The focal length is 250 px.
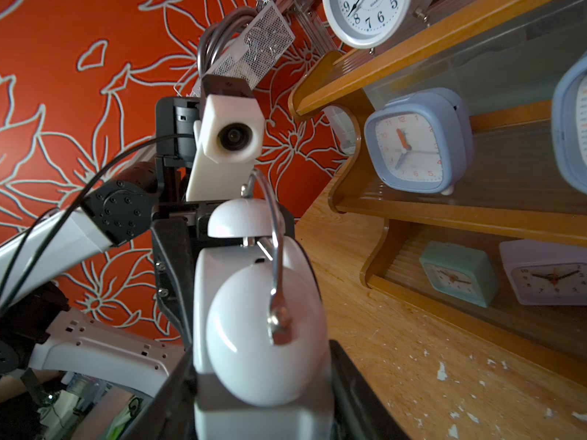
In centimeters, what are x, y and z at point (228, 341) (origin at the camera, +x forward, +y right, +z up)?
(6.5, -1.8, -3.0)

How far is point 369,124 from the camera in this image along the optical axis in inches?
11.19

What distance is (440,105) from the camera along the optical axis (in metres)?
0.227

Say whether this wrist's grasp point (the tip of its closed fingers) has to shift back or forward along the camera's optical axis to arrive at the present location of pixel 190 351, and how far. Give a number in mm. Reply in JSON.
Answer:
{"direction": "back", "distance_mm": 17}

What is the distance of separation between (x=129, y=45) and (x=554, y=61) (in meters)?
0.722

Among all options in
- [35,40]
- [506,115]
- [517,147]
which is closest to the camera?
[517,147]

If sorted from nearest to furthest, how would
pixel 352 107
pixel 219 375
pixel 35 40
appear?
pixel 219 375
pixel 352 107
pixel 35 40

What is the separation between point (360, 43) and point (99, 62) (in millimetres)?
592

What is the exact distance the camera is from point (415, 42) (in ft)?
0.625

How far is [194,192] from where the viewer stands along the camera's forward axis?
0.176m

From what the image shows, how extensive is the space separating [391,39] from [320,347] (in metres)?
0.261

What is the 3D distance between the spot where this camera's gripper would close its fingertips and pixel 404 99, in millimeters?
247

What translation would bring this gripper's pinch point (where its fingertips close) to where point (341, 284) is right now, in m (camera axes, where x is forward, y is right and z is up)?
(0.401, 0.101, -0.068)

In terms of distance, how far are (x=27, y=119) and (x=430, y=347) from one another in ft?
2.710

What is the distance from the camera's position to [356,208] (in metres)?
0.342

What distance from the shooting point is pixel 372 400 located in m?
0.064

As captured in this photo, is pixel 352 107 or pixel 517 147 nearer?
pixel 517 147

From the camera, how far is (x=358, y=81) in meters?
0.234

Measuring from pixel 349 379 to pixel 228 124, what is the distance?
136mm

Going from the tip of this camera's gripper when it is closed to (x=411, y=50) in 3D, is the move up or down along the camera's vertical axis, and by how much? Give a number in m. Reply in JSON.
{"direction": "up", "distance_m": 0.164}

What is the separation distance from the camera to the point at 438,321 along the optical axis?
1.162 ft

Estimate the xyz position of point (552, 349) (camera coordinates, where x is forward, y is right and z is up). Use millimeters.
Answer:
(272, 246, -117)

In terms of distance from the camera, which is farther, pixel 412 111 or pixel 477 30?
pixel 412 111

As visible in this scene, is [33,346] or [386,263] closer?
[33,346]

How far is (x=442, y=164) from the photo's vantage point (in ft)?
0.794

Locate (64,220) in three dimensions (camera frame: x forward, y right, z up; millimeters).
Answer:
(239, -248, 0)

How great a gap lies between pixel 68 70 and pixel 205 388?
2.329ft
